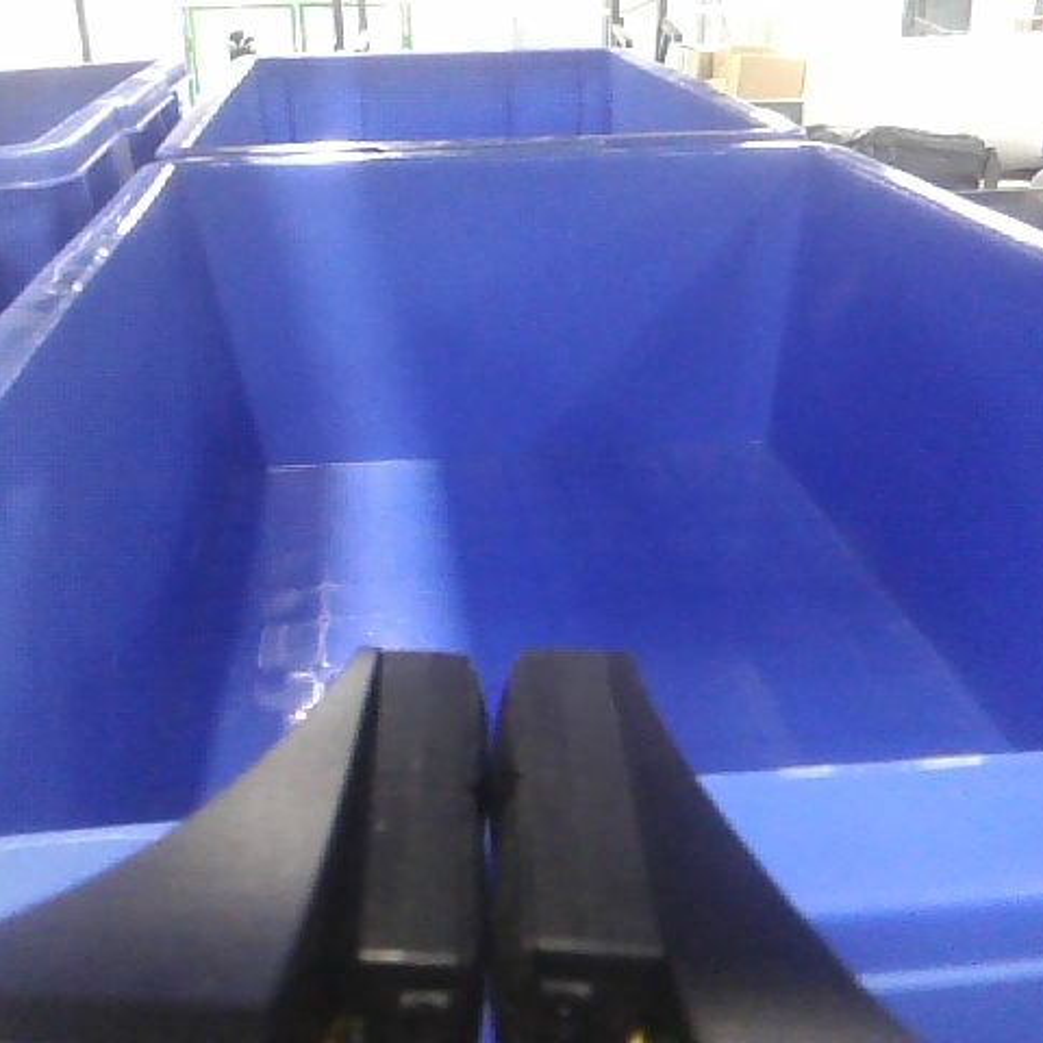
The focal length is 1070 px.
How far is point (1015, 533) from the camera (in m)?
0.381
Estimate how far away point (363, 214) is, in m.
0.546
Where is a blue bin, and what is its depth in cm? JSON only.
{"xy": [511, 92], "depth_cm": 88.6}
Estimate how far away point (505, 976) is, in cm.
7.6
